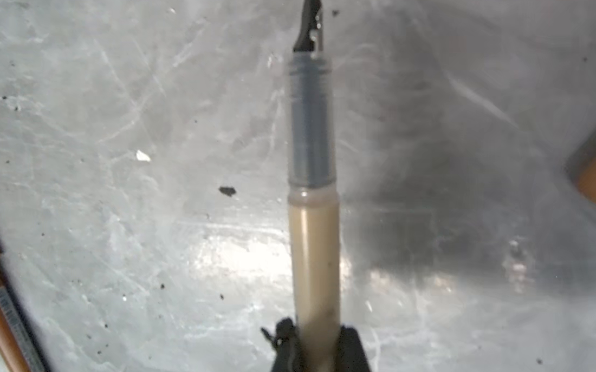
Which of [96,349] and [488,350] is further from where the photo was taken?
[96,349]

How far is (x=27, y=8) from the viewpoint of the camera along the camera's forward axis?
14.1 cm

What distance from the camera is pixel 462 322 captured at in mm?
128

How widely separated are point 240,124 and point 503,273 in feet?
0.325

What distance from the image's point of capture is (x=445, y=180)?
11.6 centimetres

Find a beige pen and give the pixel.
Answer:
[310,143]

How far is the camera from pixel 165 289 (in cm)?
15.8

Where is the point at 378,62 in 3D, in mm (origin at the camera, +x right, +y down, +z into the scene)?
(26, -37, 112)

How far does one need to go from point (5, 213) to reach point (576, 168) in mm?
224

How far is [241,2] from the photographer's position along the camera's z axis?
118 mm

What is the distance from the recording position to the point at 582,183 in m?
0.103

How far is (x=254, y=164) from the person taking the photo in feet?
0.434

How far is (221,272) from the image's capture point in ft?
0.487

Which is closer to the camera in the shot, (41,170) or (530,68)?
(530,68)

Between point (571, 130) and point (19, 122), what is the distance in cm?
20.4

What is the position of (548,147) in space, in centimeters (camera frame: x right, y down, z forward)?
(7.5, -1.1, 10.6)

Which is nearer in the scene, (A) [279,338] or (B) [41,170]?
(A) [279,338]

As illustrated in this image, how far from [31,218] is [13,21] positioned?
0.257 feet
